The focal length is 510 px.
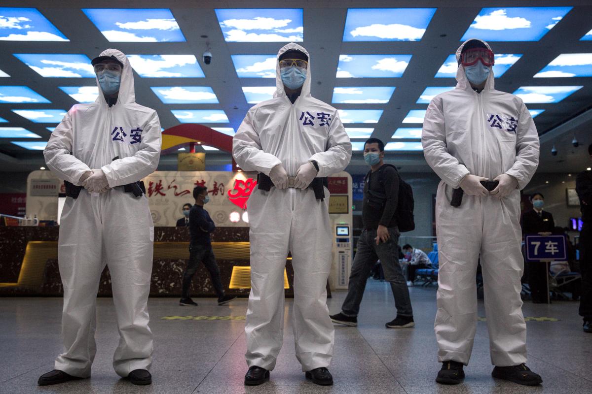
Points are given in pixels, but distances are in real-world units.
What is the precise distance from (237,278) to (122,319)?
6.42 metres

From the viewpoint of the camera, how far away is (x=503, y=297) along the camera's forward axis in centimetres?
270

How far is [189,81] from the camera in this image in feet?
42.3

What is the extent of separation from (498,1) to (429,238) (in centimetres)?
1432

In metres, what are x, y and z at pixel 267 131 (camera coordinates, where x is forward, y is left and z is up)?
(2.90, 0.16, 0.37)

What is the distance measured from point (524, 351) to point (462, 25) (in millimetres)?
8342

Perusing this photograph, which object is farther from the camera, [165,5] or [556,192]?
[556,192]

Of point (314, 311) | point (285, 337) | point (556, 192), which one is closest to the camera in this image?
point (314, 311)

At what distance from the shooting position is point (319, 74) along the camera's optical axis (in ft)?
41.0

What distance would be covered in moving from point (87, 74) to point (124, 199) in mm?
10991

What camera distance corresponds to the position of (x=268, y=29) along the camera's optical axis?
1008 centimetres

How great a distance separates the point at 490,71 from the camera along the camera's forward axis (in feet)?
9.85

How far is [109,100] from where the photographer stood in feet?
9.87

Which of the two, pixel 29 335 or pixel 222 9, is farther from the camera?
pixel 222 9

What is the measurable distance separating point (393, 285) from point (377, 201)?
33.3 inches

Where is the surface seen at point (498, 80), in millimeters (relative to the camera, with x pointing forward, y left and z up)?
(12609, -5004, 2883)

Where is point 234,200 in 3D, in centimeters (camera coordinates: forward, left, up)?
(1230, 149, -9)

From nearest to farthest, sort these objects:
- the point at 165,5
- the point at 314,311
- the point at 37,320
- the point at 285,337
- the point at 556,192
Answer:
the point at 314,311 → the point at 285,337 → the point at 37,320 → the point at 165,5 → the point at 556,192

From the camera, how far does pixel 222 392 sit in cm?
238

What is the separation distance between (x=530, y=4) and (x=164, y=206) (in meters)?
8.76

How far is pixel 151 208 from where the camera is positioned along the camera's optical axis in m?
12.2

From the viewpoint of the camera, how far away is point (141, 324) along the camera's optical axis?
2.68 meters

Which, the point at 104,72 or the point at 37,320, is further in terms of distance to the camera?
the point at 37,320
